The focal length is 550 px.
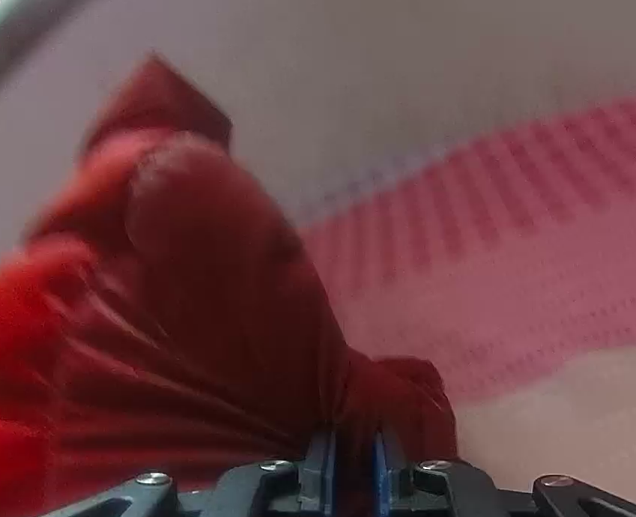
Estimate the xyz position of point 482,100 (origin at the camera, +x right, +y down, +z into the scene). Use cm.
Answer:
(13.8, -13.8, 45.3)

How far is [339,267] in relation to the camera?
1.396ft

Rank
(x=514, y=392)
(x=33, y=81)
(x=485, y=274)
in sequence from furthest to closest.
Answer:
1. (x=33, y=81)
2. (x=485, y=274)
3. (x=514, y=392)

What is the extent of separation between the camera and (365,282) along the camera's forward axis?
0.39 m

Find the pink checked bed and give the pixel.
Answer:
(623, 273)

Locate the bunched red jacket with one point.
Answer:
(151, 317)

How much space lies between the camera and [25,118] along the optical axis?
0.62 meters

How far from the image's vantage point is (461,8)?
1.384ft

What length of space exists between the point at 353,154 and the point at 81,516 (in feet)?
1.54

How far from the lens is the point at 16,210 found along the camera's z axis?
2.275 ft

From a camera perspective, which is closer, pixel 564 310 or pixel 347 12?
pixel 564 310

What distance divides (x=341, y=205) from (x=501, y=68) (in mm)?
190

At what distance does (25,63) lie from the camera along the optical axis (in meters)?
0.58

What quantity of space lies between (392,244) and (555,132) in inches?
6.61

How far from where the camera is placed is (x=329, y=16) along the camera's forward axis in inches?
18.25

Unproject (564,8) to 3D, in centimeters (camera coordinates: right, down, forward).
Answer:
(19.6, -20.9, 39.3)

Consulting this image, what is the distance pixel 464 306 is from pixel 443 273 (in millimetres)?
41

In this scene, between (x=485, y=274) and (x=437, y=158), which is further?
(x=437, y=158)

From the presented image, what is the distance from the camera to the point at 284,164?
544 mm
